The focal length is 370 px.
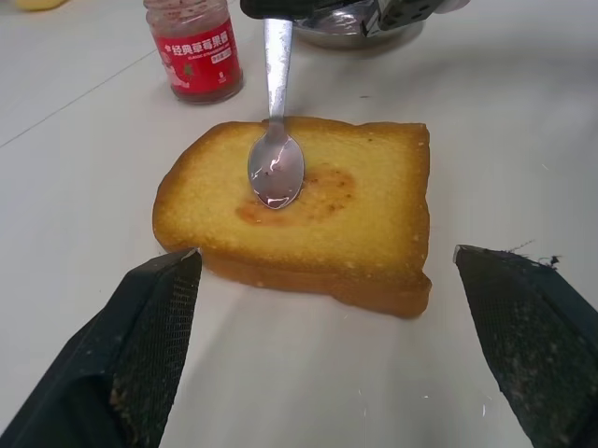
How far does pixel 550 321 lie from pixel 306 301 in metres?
0.12

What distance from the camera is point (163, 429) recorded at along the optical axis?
7.4 centimetres

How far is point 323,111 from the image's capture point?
0.27m

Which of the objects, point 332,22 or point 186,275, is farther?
point 332,22

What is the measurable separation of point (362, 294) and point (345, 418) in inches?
1.91

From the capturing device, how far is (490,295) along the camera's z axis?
8.6 centimetres

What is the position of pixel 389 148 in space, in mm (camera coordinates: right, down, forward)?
(47, -40, 188)

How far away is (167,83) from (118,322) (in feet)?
1.01

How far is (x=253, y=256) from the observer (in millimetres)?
161

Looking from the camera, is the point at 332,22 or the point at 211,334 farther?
the point at 332,22

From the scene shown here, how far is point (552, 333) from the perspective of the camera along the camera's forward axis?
64mm

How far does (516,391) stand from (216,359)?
0.388 feet

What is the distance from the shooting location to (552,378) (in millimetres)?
64

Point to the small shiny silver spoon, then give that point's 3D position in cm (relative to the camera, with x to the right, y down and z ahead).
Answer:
(275, 166), at (-1.1, -2.9, 17.7)

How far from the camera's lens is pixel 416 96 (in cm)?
27.2

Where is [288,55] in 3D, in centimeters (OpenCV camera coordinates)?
(-0.5, -9.3, 19.8)

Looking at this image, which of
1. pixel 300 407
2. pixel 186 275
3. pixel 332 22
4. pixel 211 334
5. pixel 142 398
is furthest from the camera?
pixel 332 22

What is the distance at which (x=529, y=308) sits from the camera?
0.07 m
